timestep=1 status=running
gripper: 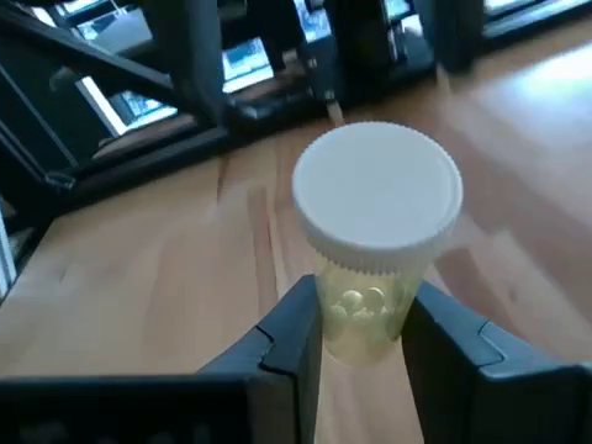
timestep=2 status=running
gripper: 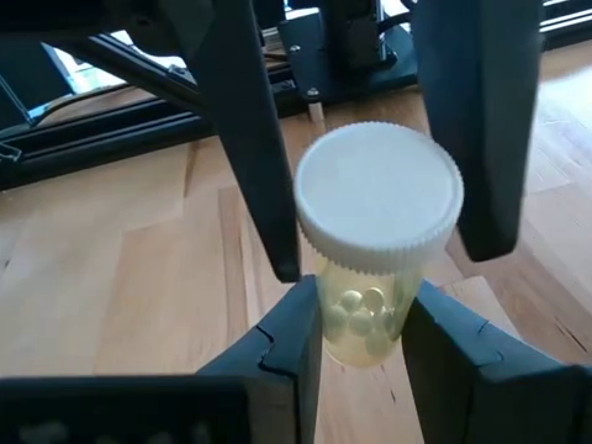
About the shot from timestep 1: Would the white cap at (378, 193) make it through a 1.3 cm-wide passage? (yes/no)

no

